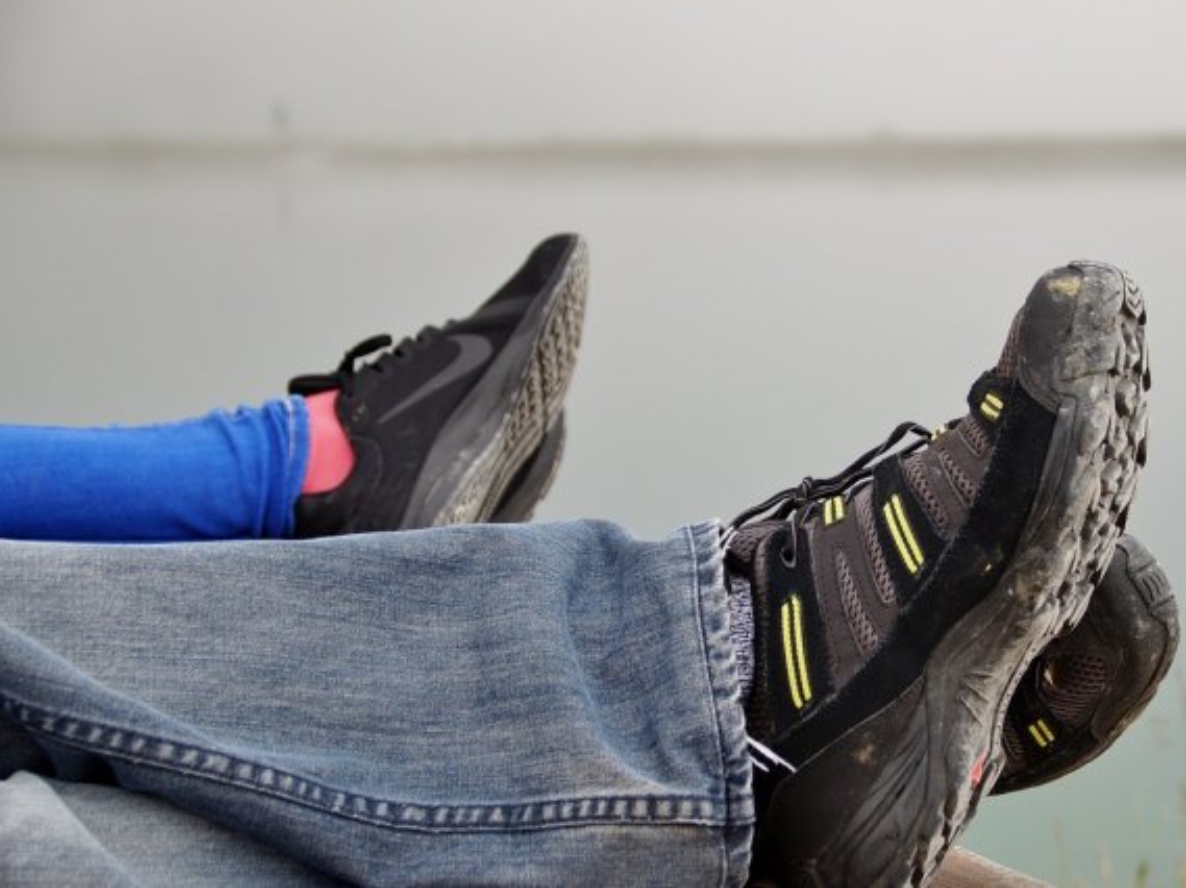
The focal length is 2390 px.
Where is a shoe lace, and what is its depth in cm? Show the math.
Location: (834, 482)
Endpoints: (724, 538), (930, 430)
Size in the image = √((930 - 724)² + (538 - 430)²) = 233 px
Physical size ≈ 10.7 cm
Depth = focal length · physical size / size in the image = 2390 · 10.7 / 233 = 109.8 cm
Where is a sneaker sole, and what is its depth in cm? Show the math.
Location: (505, 409)
Endpoints: (436, 526), (588, 257)
Size in the image = √((588 - 436)² + (526 - 257)²) = 309 px
Physical size ≈ 18.0 cm
Depth = focal length · physical size / size in the image = 2390 · 18.0 / 309 = 139.2 cm
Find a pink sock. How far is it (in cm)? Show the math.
Location: (326, 447)
Endpoints: (324, 392), (326, 492)
Size in the image = √((326 - 324)² + (492 - 392)²) = 100 px
Physical size ≈ 5.6 cm
Depth = focal length · physical size / size in the image = 2390 · 5.6 / 100 = 133.8 cm
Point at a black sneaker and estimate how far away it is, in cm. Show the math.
Location: (453, 405)
Endpoints: (297, 536), (584, 276)
Size in the image = √((584 - 297)² + (536 - 276)²) = 387 px
Physical size ≈ 22.5 cm
Depth = focal length · physical size / size in the image = 2390 · 22.5 / 387 = 139.0 cm
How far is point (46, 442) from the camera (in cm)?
122.7
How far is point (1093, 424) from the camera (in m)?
0.986
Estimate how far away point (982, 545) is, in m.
0.994
